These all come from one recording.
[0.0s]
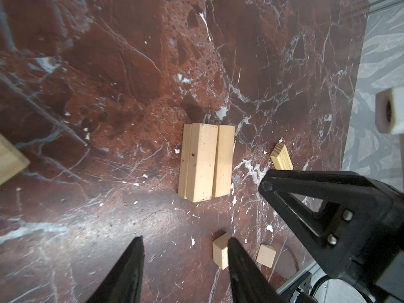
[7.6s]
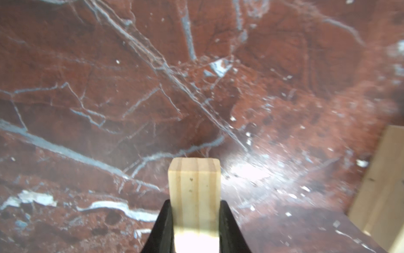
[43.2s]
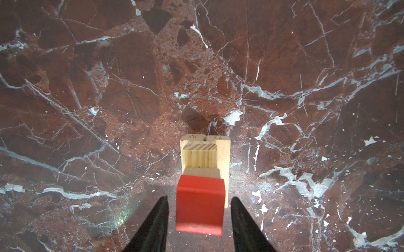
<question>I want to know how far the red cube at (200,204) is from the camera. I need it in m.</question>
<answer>0.088 m.</answer>
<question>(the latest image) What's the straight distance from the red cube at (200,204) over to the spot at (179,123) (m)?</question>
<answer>0.102 m.</answer>
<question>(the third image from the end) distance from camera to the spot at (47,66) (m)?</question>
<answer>0.110 m.</answer>
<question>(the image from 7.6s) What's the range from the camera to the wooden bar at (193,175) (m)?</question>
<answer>0.078 m.</answer>
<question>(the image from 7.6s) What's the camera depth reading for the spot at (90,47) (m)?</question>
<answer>0.092 m.</answer>
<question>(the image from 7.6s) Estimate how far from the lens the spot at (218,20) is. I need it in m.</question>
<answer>0.087 m.</answer>
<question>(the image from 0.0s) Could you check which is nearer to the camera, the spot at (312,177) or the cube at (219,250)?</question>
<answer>The spot at (312,177).</answer>
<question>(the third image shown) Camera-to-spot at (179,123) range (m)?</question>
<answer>0.174 m.</answer>
